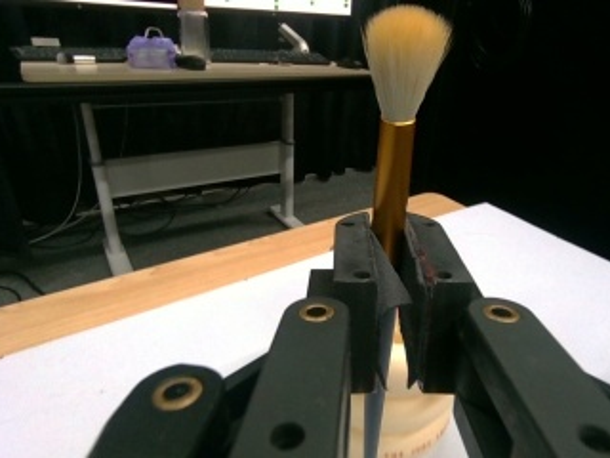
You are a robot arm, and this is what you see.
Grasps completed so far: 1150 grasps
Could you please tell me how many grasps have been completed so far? 1150 grasps
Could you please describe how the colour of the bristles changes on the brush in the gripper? The bristles fade from an orange-tan tip to a whitish base.
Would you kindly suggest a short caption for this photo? Robot gripper holding a soft brush
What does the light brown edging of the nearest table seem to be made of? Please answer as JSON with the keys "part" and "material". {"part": "table edging", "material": "wood"}
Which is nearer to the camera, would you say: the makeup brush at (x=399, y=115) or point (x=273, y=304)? the makeup brush at (x=399, y=115)
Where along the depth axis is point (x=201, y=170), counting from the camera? approx. 68.6 in
